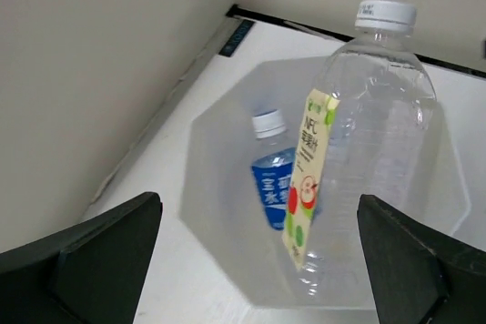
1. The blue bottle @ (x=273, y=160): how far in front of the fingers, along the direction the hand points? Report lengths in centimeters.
14.4cm in the pointing direction.
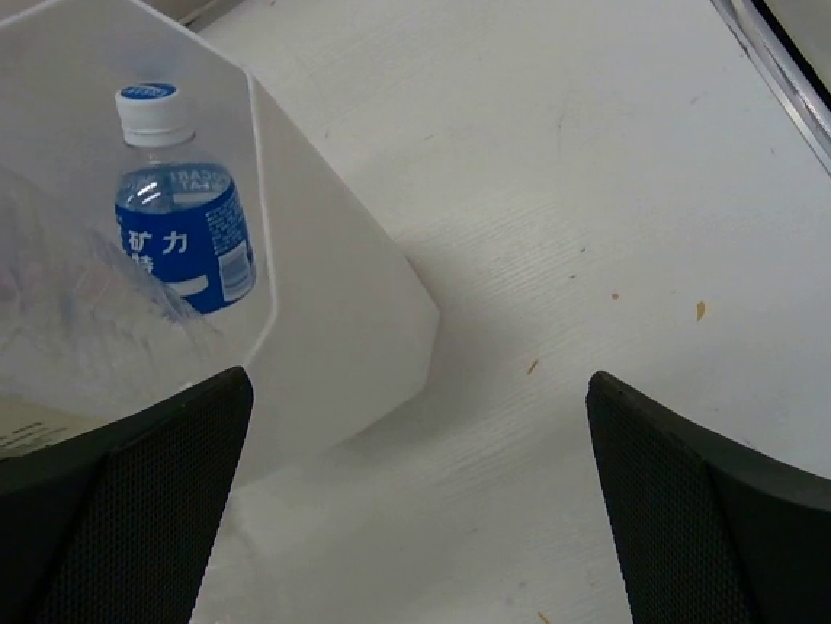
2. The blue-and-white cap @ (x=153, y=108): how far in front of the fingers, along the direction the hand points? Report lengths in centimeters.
15.4cm in the pointing direction.
